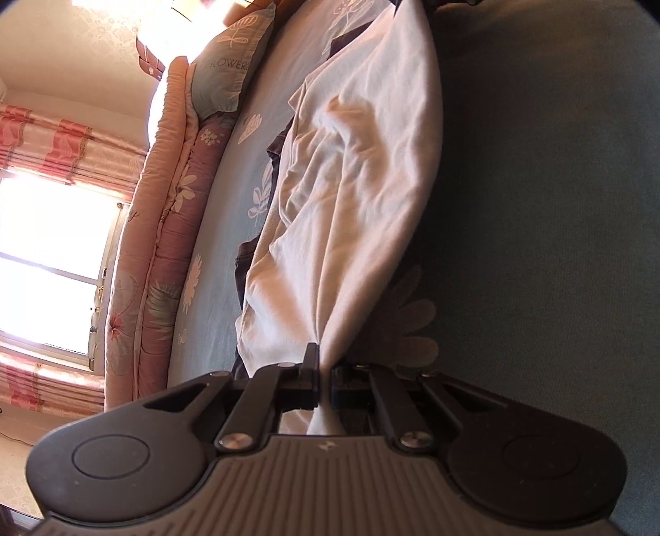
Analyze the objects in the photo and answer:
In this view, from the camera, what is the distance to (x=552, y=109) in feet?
0.372

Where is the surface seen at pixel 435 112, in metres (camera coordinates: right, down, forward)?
(0.056, -0.086, 0.136)

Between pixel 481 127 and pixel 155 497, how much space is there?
21.5 cm

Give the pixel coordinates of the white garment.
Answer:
(355, 198)

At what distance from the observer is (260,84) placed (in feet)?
2.275

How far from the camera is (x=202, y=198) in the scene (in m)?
0.814

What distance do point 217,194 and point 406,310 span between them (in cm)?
65.9

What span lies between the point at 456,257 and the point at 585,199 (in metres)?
0.077

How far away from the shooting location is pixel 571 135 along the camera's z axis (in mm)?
105

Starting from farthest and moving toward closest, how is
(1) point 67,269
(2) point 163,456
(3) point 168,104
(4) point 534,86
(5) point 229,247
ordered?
(1) point 67,269 → (3) point 168,104 → (5) point 229,247 → (4) point 534,86 → (2) point 163,456

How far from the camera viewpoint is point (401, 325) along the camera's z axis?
0.578ft

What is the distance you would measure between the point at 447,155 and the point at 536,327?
118 millimetres

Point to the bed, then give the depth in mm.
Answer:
(230, 231), 521 mm

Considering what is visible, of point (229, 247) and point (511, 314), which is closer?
point (511, 314)

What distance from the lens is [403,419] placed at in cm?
6.8

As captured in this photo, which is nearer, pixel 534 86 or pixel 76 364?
pixel 534 86

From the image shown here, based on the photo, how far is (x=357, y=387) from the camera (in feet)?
0.322

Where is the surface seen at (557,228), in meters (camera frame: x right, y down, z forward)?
(0.104, -0.023, 0.110)

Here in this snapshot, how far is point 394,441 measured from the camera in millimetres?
60
